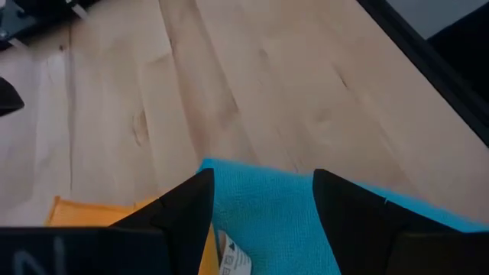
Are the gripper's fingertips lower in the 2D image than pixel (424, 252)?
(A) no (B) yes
(A) no
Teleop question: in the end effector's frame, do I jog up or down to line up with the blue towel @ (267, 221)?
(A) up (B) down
(B) down
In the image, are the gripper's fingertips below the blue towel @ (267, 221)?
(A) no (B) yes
(A) no
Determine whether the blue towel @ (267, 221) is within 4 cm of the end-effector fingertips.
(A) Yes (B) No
(B) No
